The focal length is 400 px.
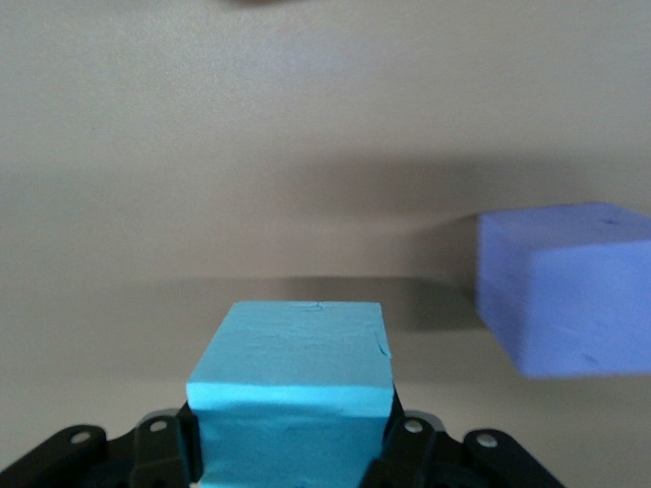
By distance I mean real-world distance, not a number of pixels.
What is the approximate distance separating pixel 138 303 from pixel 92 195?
7.0cm

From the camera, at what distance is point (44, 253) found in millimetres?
238

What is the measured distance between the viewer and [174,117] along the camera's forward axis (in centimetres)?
20.8

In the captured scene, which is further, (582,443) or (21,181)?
(582,443)

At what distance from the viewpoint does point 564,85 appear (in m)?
0.19

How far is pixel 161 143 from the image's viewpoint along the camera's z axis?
0.21 meters

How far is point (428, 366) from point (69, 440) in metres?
0.19

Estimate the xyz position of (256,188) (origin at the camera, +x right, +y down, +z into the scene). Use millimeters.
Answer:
(-39, -31, 217)

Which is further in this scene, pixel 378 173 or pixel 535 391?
pixel 535 391

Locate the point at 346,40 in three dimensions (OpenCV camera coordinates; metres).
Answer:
(0.009, -0.100, 0.191)

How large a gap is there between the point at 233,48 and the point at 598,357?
221 millimetres

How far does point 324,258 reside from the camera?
0.743ft

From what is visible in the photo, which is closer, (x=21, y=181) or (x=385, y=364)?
(x=385, y=364)

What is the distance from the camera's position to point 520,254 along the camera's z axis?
164mm

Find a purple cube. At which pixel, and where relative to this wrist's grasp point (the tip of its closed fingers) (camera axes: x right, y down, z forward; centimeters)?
[566, 286], offset (10.7, -4.3, -0.6)

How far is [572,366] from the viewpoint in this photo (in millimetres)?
169

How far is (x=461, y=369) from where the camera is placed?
0.797 ft

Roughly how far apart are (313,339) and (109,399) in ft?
0.69
